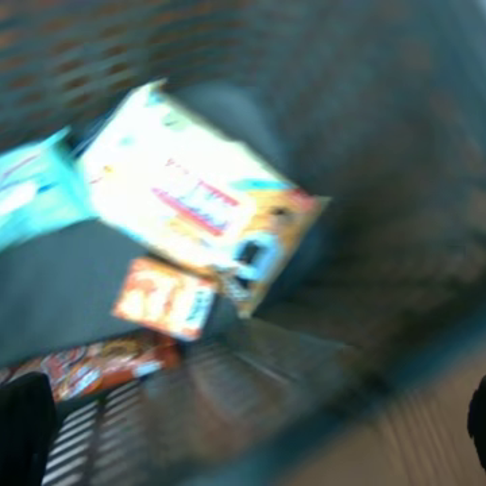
Input: Which way along the left-right axis of the frame is the hand from the basket at (366, 88)?
Output: left
Input: Can you tell if your hand is to the right of the orange packet at (168, 296)?
Output: Yes
Input: In terms of the image's left and right, which way does the orange packet at (168, 296) go to reach the mint-green pack at (8, 200)?
Output: left
Input: Should the orange packet at (168, 296) go down or up in the frame in order to reach the basket at (366, 88)?
Output: up
